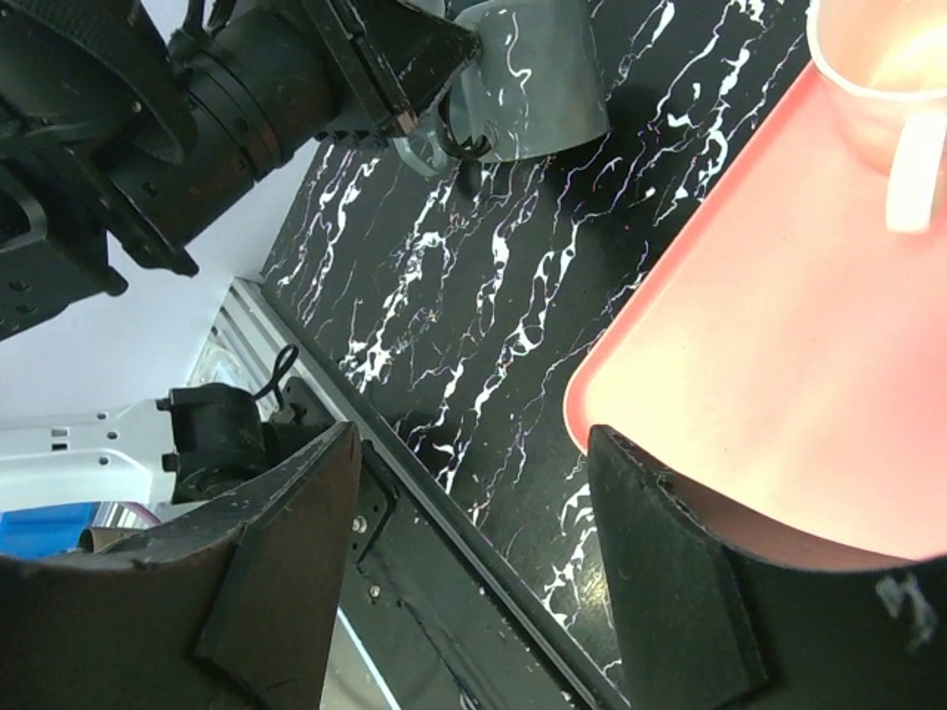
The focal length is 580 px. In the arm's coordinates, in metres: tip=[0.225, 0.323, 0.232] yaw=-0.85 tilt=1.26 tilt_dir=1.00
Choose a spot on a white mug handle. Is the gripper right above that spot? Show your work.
White mug handle: at (915, 195)
Where the gripper would land: (738, 481)
Gap right in the image: about 0.099 m
Gap up in the image: about 0.093 m
Image right, in the arm's axes = (cos(yaw), sin(yaw)) = (cos(-0.85), sin(-0.85)) = (0.660, -0.751)
Image up, in the arm's axes = (-sin(yaw), cos(yaw)) = (0.751, 0.660)
Move = gap right * image right + gap up * image up = 0.099 * (0.660, -0.751) + 0.093 * (0.751, 0.660) = (0.135, -0.013) m
Target = tip + move = (0.225, 0.323) + (0.135, -0.013) = (0.360, 0.310) m
Length of the move = sqrt(0.135^2 + (-0.013)^2) = 0.136 m
Lined up (within 0.02 m)? 0.136 >= 0.02, so no
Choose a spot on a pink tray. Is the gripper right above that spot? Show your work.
Pink tray: at (774, 361)
Where the gripper would land: (738, 481)
Gap right in the image: about 0.027 m
Gap up in the image: about 0.059 m
Image right, in the arm's axes = (cos(yaw), sin(yaw)) = (cos(-0.85), sin(-0.85)) = (0.660, -0.751)
Image up, in the arm's axes = (-sin(yaw), cos(yaw)) = (0.751, 0.660)
Move = gap right * image right + gap up * image up = 0.027 * (0.660, -0.751) + 0.059 * (0.751, 0.660) = (0.062, 0.019) m
Target = tip + move = (0.225, 0.323) + (0.062, 0.019) = (0.287, 0.342) m
Length of the move = sqrt(0.062^2 + 0.019^2) = 0.065 m
Lined up (within 0.02 m)? 0.065 >= 0.02, so no
